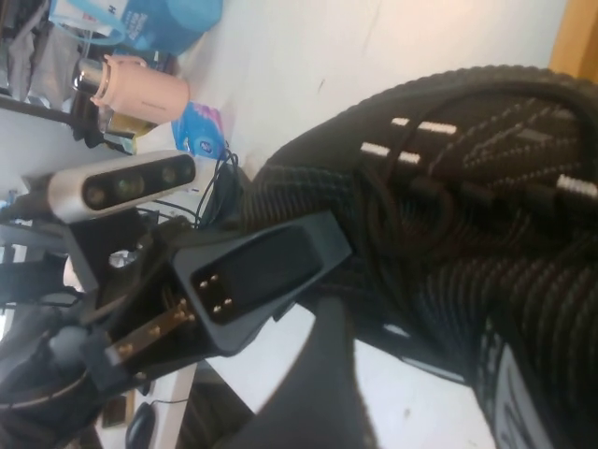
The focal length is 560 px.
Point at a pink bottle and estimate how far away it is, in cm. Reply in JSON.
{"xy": [146, 94], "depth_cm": 107.2}
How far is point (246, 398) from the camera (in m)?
0.769
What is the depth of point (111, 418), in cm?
117.2
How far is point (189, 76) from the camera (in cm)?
112.9
